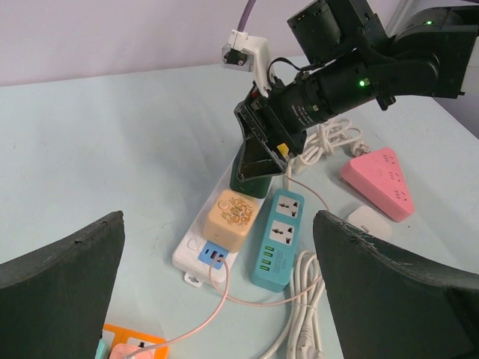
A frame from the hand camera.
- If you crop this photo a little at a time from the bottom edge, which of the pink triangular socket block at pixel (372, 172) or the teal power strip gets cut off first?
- The teal power strip.
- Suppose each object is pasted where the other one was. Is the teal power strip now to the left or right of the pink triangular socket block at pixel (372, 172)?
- Right.
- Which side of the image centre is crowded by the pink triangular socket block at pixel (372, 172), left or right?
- Right.
